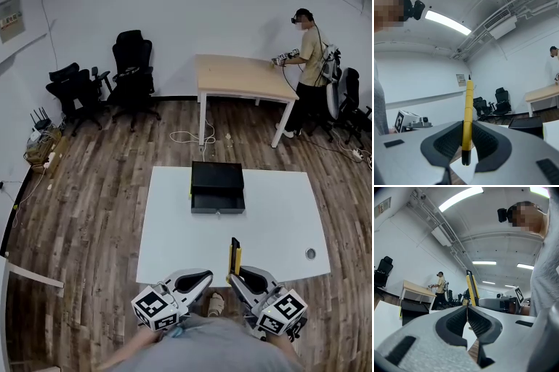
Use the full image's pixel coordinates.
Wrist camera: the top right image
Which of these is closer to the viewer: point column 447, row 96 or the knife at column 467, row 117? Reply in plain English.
Measured from the camera, the closer of point column 447, row 96 and the knife at column 467, row 117 is the knife at column 467, row 117.
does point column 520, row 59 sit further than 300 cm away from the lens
No.
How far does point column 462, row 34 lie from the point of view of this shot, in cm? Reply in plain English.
The distance from the camera to point column 462, row 34 is 187.3 cm.
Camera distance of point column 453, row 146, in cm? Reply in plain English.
The estimated depth of point column 453, row 146 from the camera is 8.2 cm.
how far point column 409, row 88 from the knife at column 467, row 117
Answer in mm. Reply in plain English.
The Euclidean distance from point column 409, row 88 to the knife at column 467, row 117 measures 2080 mm.
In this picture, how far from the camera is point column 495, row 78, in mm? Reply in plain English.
In camera coordinates, point column 495, row 78 has a depth of 2386 mm.
